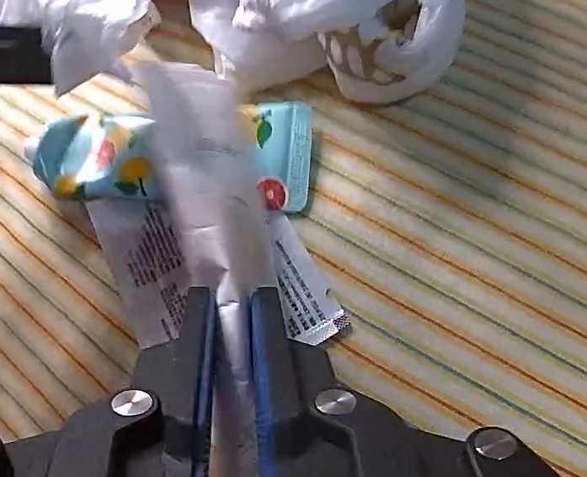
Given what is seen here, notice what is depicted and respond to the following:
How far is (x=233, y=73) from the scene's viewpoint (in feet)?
0.579

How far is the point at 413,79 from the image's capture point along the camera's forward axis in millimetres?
150

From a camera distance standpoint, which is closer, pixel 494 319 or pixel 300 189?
pixel 494 319

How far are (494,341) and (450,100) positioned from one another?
0.265 ft

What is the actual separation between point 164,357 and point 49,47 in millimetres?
106

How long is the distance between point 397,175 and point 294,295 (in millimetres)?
50

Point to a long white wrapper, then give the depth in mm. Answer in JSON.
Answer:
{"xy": [209, 165], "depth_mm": 119}

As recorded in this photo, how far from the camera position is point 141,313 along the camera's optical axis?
0.493 ft

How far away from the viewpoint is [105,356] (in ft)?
0.500

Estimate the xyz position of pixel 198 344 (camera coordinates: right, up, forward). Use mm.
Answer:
(-17, -19, 90)

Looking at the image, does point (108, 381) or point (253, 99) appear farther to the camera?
point (253, 99)

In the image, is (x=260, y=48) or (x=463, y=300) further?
(x=260, y=48)

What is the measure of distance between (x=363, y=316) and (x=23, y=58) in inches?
4.92

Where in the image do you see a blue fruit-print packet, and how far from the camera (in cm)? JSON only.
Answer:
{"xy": [109, 158], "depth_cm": 16.6}

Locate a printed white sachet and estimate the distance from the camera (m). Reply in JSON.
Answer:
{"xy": [152, 265], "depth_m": 0.154}

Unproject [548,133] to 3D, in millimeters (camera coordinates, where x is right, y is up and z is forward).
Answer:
(86, 32, 155)

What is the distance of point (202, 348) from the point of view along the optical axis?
0.089 m

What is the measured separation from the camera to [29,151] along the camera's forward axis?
0.168 meters

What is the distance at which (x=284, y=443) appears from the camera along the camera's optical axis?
7.1cm

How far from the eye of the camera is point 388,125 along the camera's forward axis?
0.167 metres
